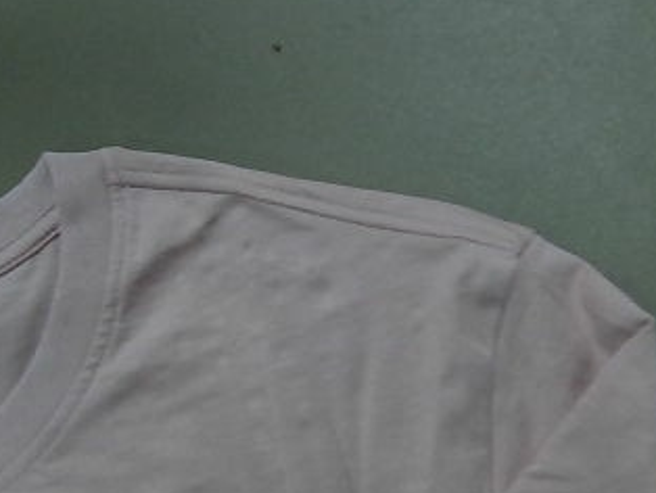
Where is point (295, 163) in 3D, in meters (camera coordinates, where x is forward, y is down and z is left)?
(0.301, -0.025, 0.010)

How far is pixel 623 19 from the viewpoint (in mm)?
295

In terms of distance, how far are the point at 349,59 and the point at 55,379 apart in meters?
0.14

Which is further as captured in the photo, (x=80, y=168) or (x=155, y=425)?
(x=80, y=168)

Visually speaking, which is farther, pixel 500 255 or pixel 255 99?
pixel 255 99

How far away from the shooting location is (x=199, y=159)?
12.02 inches

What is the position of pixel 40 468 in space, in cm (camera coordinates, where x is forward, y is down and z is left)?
(28.5, 6.7, 8.6)

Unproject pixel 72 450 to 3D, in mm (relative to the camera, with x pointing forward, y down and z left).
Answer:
(285, 61, 77)

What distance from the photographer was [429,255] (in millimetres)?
282

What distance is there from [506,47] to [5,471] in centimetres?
19.9

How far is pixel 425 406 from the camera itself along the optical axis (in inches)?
10.65

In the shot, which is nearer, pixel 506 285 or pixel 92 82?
pixel 506 285

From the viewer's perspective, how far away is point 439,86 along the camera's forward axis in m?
0.30

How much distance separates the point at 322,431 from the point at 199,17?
142 millimetres

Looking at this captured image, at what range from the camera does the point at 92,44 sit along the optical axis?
326 mm

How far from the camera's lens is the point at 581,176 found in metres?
0.28

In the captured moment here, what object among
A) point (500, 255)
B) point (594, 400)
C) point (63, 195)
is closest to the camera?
point (594, 400)

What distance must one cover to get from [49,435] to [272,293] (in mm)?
80

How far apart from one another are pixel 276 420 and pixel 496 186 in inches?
3.71

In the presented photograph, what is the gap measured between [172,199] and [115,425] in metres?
0.07

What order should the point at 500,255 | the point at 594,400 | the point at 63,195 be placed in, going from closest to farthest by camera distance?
the point at 594,400 → the point at 500,255 → the point at 63,195

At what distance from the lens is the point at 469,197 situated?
0.29 metres

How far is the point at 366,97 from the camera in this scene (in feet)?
0.99
